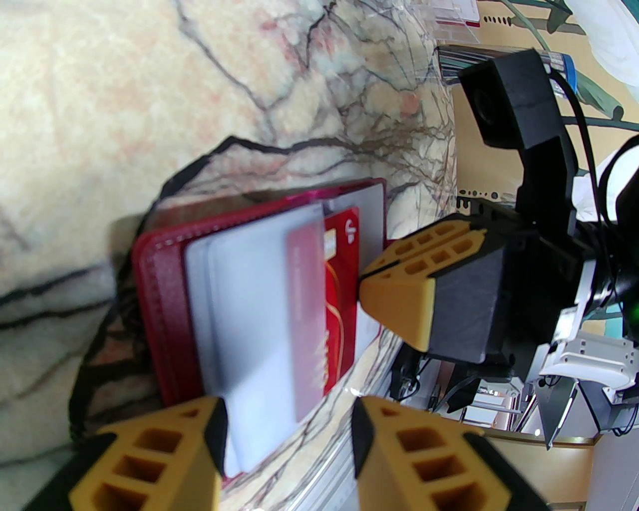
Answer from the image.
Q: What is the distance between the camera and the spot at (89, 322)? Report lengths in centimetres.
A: 6.4 cm
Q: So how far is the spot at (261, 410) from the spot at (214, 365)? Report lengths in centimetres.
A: 3.4 cm
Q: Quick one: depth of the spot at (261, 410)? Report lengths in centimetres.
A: 10.7 cm
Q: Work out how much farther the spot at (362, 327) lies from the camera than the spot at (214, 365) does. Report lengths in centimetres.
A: 8.4 cm
